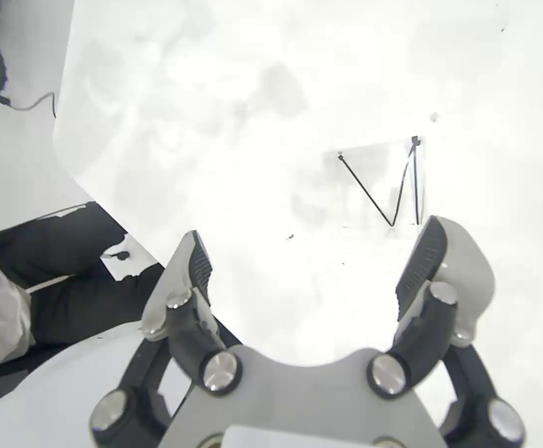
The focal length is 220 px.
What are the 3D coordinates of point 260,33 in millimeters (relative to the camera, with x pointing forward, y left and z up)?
(252, 10, 220)

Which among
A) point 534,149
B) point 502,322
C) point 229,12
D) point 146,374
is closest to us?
point 146,374

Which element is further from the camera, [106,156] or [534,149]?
[106,156]

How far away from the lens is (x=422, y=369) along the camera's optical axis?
56 millimetres

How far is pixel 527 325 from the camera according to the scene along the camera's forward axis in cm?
18.9

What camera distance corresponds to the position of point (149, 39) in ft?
1.057

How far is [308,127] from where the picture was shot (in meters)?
0.250

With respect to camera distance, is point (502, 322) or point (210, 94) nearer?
point (502, 322)

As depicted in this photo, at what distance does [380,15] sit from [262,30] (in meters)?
0.130

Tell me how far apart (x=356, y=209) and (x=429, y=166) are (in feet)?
0.286

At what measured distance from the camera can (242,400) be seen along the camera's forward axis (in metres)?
0.058

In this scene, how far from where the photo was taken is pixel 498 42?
15.6cm

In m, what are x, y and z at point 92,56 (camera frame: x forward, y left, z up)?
(0.376, 0.267, 0.257)

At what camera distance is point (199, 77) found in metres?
0.301

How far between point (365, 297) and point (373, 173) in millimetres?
154

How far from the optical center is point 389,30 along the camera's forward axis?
19.2 cm

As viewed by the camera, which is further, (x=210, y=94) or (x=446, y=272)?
(x=210, y=94)

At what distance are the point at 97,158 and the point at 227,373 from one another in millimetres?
483

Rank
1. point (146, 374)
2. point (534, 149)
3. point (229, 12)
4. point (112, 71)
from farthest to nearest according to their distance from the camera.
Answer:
point (112, 71) > point (229, 12) > point (534, 149) > point (146, 374)

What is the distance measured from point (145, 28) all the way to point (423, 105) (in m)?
0.373

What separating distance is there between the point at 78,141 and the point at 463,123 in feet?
1.884

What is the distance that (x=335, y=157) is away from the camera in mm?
243

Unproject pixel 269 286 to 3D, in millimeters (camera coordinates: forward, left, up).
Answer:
(329, 0, -91)
